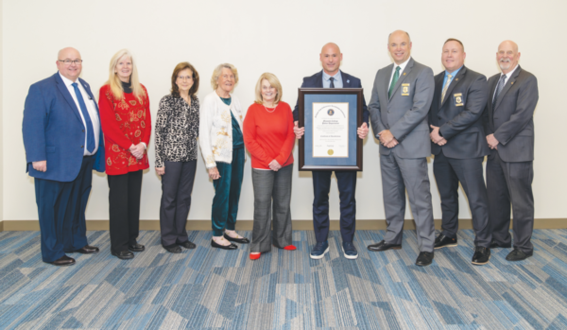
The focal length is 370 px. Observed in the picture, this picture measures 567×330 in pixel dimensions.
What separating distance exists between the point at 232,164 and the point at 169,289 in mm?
1279

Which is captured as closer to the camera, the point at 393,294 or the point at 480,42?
the point at 393,294

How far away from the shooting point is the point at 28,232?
158 inches

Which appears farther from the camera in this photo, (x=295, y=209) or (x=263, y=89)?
(x=295, y=209)

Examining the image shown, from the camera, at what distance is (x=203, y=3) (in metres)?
3.87

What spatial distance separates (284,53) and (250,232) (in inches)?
77.8

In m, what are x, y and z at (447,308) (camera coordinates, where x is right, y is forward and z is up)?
(1.07, 2.40, -0.93)

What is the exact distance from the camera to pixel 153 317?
2.30 m

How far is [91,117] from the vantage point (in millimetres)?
3230

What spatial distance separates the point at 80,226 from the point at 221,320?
1.96 meters

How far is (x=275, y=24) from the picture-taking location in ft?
12.8

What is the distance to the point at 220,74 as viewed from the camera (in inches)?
130

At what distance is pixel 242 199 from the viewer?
13.5ft

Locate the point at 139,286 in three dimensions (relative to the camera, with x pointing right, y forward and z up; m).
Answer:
(-1.07, 2.73, -0.90)

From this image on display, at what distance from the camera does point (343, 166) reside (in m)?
3.14

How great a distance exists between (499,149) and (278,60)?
7.58 feet

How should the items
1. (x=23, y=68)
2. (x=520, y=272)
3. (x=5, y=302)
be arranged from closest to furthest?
(x=5, y=302)
(x=520, y=272)
(x=23, y=68)

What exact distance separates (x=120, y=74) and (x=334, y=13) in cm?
224

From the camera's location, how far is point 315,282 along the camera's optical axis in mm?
2766

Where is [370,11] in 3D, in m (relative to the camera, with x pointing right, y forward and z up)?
(0.92, 3.89, 1.63)

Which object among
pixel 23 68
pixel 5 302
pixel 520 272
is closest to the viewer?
pixel 5 302

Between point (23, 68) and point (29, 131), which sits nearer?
point (29, 131)

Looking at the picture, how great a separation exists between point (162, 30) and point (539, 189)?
448 centimetres
